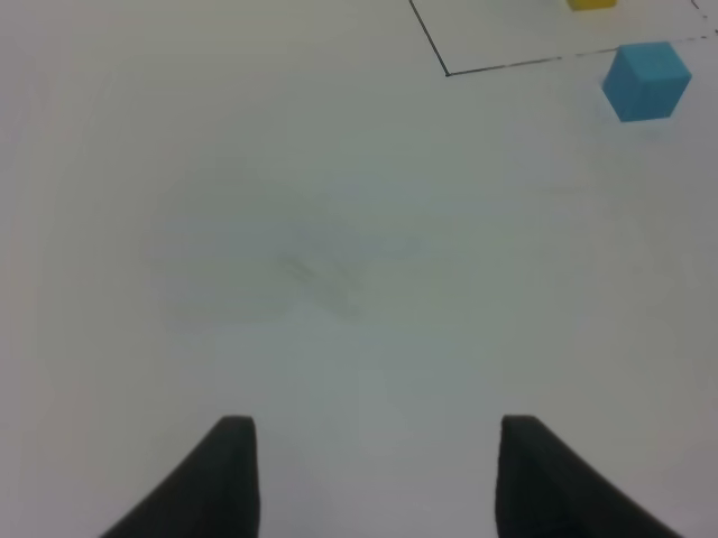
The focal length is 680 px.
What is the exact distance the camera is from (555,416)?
1.235 ft

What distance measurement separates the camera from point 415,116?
50.5 centimetres

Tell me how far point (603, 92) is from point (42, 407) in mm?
441

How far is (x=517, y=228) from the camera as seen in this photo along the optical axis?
449 mm

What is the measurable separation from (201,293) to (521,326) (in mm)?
194

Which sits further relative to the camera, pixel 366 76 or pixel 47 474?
pixel 366 76

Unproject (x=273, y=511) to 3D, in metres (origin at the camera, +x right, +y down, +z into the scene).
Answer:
(-0.042, 0.124, 0.345)

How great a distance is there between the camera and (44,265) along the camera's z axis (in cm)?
42.5

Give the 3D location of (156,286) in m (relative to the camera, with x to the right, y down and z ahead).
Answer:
(-0.123, 0.013, 0.418)

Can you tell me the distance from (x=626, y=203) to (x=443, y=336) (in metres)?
0.166

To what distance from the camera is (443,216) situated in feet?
1.485

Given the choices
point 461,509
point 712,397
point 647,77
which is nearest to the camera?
point 461,509

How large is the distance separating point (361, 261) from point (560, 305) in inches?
4.89

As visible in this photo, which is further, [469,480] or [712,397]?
[712,397]

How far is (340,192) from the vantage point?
1.518 ft

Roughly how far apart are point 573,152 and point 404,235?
14.4 cm

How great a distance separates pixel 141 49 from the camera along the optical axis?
1.773 ft

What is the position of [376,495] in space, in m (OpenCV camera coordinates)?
(0.010, 0.118, 0.350)

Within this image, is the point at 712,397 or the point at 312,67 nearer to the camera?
the point at 712,397

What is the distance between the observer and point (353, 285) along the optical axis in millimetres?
421

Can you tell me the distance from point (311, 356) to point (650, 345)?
0.649 feet

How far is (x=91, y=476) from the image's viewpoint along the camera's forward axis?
1.158ft

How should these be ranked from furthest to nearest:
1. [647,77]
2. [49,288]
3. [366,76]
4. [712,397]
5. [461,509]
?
[366,76]
[647,77]
[49,288]
[712,397]
[461,509]
